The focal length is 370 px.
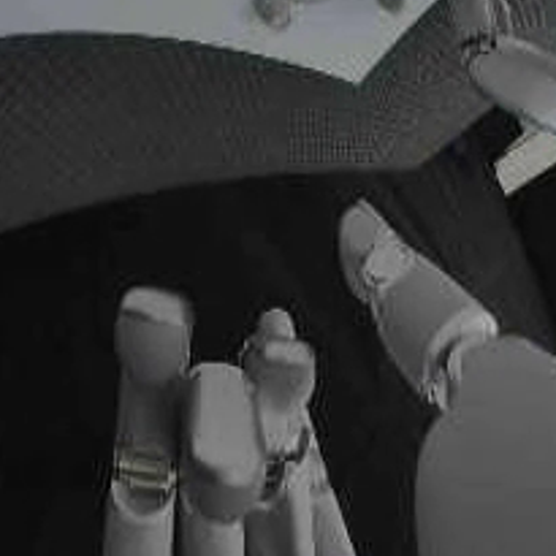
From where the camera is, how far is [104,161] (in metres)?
0.268

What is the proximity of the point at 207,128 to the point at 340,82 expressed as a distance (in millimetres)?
139

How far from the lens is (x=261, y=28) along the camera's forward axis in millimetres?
245

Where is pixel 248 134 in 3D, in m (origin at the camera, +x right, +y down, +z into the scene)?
(-0.031, -0.112, 0.356)

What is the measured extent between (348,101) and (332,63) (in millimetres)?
83

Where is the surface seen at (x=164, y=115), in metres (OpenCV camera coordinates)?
(-0.087, -0.099, 0.270)

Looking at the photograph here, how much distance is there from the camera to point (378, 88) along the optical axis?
1.312ft

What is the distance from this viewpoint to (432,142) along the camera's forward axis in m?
0.655

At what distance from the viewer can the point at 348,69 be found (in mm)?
339

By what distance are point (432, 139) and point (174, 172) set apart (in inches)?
19.88

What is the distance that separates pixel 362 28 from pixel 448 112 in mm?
346

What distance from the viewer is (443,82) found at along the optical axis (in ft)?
1.486

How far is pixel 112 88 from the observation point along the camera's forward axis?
220 mm

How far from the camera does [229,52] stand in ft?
0.831

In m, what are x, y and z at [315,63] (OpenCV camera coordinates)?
(0.027, -0.152, 0.309)

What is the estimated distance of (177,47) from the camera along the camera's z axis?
0.741 ft

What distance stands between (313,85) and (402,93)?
15.8 cm
